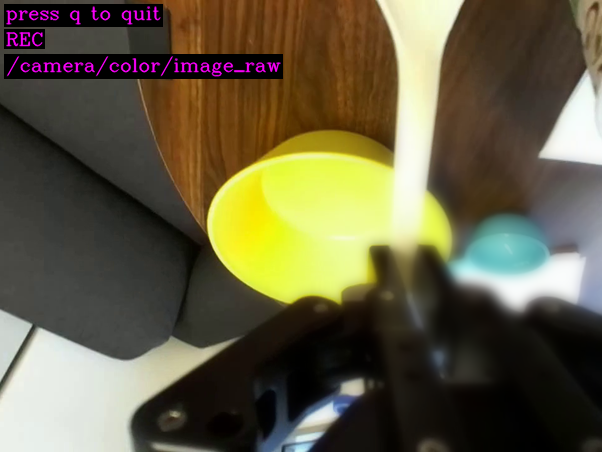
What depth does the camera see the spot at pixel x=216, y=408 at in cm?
8.6 cm.
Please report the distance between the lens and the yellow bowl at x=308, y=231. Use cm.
42.4 cm.
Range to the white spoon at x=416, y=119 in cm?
14.2 cm.
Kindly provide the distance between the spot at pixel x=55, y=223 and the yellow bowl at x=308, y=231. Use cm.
107.6 cm.
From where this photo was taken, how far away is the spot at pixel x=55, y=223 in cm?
126.7 cm.
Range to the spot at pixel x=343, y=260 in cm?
42.2 cm.
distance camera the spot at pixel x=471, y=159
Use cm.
34.4 cm.
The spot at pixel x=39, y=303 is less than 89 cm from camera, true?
No.
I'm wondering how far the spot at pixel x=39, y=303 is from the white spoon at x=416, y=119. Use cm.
140.8 cm.
